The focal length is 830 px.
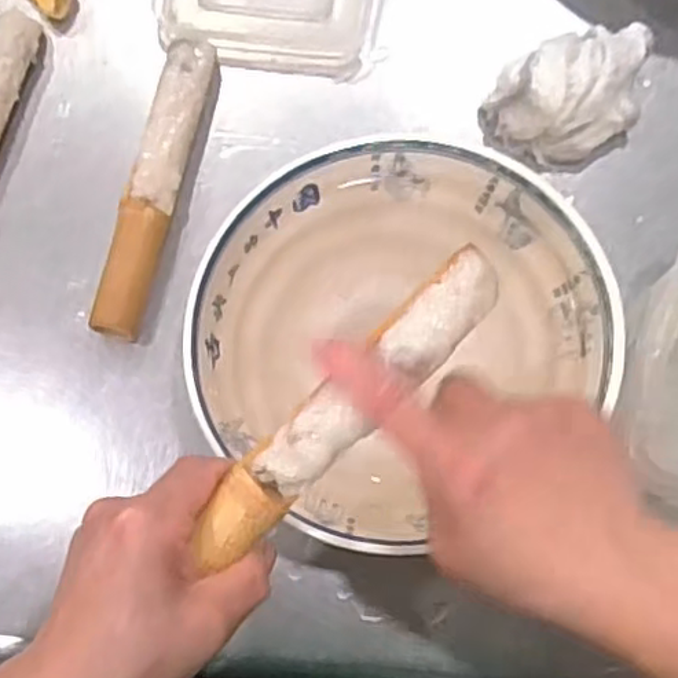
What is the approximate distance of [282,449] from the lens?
34.2cm

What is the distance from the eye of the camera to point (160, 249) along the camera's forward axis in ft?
1.77

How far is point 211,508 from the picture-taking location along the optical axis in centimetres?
33.4

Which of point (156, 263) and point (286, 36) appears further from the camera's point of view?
point (286, 36)

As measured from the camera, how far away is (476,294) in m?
0.35

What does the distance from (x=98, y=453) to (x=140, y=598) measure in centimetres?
23.2

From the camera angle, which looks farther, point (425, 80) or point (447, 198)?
point (425, 80)

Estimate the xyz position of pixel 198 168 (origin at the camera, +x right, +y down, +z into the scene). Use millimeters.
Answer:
(-94, -111, 559)

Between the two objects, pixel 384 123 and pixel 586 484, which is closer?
pixel 586 484

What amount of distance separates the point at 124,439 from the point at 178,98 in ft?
0.72

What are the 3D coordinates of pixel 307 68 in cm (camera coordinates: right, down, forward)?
(-2.5, -18.0, 59.5)

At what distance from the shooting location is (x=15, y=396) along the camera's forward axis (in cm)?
51.6

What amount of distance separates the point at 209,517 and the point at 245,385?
14.2 centimetres

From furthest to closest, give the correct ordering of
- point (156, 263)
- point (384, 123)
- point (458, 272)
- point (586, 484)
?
point (384, 123) → point (156, 263) → point (458, 272) → point (586, 484)

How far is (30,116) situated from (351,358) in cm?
34.9

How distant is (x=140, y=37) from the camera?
59.1cm

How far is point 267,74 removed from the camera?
1.933 feet

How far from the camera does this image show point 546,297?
48.0cm

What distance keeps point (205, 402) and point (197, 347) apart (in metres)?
0.03

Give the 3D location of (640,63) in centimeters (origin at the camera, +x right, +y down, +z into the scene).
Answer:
(17.6, -16.1, 56.0)

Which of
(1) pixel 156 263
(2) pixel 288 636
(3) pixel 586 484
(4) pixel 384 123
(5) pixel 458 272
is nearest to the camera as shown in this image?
(3) pixel 586 484

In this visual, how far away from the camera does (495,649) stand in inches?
19.13

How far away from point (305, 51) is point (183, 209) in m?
0.14
